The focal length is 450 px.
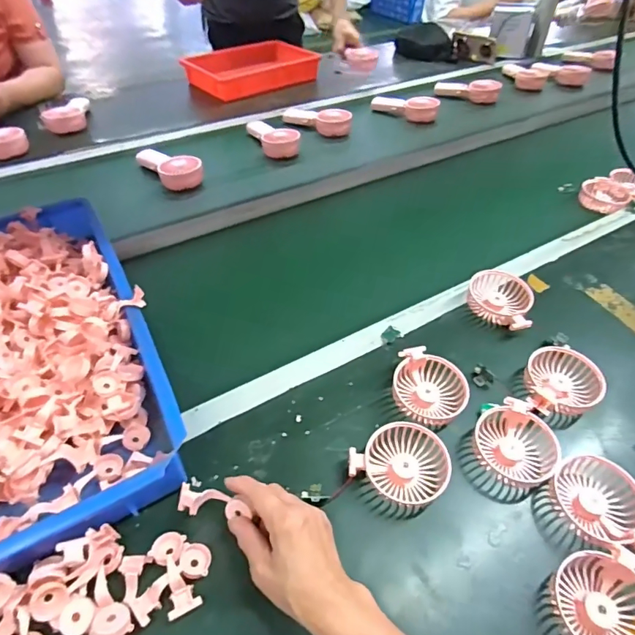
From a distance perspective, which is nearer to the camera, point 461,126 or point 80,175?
point 80,175

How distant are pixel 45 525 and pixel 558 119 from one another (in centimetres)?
136.1

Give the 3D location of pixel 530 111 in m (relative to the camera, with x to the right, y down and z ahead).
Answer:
(0.582, -0.564, 1.234)

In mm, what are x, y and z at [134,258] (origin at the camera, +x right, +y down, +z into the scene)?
(-314, -101, 776)

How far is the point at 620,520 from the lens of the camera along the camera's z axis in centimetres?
47.5

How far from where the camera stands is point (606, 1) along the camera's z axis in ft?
5.022

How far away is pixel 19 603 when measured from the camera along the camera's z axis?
15.27 inches

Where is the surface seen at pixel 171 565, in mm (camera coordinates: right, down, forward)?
(-134, 228, 414)

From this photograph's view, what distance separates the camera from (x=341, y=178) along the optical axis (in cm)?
96.9

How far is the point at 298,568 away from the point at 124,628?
0.157 m

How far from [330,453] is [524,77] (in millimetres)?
1333

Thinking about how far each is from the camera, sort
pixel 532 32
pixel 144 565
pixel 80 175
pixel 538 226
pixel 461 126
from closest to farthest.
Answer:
pixel 144 565
pixel 538 226
pixel 80 175
pixel 461 126
pixel 532 32

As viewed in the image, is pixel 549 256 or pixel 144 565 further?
pixel 549 256

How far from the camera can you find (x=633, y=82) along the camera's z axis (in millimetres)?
1479

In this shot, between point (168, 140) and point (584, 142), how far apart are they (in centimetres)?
98.7

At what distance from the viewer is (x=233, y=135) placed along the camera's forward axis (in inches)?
43.86

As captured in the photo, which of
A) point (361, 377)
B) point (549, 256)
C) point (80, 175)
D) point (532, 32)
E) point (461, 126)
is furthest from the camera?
point (532, 32)

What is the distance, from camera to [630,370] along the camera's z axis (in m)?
0.645

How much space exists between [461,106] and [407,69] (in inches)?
15.34

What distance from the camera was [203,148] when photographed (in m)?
1.062

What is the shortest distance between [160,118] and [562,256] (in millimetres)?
1138

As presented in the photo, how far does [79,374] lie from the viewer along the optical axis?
0.493m
